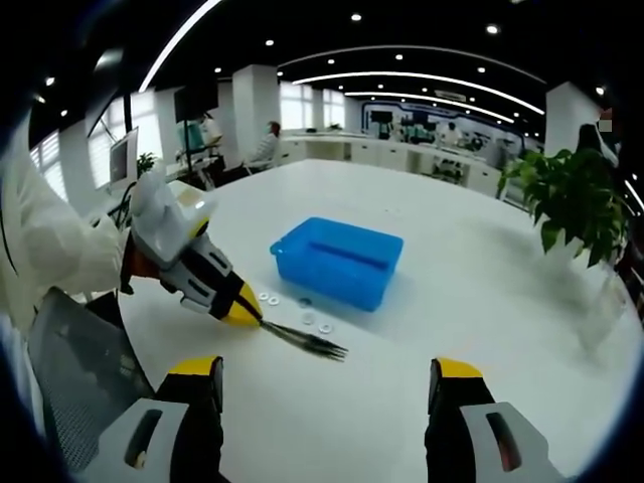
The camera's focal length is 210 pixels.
[request] Is point column 339, row 307 less than 600 millimetres out from the lens?
[A] Yes
[B] No
[reply] A
[request] Identify the one closer to the camera: point column 246, row 329 or point column 388, row 93.
[A] point column 246, row 329
[B] point column 388, row 93
[reply] A
[request] i need the depth for the tweezers seen at column 302, row 343
[A] 228 millimetres
[B] 483 millimetres
[C] 108 millimetres
[reply] A
[request] Range to point column 286, row 191?
[A] 405 millimetres
[B] 247 millimetres
[C] 150 millimetres
[D] 664 millimetres
[reply] D
[request] Range to point column 394, row 404?
[A] 279 millimetres
[B] 164 millimetres
[C] 476 millimetres
[D] 810 millimetres
[reply] B
[request] How far into the scene is point column 435, row 124, counting from the camera?
[A] 3991 millimetres
[B] 8334 millimetres
[reply] A
